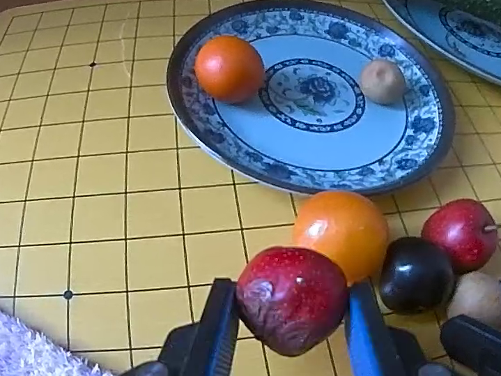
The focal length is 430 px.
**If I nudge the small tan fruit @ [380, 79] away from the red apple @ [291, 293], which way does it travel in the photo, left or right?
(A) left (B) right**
(B) right

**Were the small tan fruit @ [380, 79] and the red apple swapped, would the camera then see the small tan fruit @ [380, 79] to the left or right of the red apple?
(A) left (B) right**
(A) left

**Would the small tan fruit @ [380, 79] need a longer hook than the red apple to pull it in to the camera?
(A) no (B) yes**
(B) yes

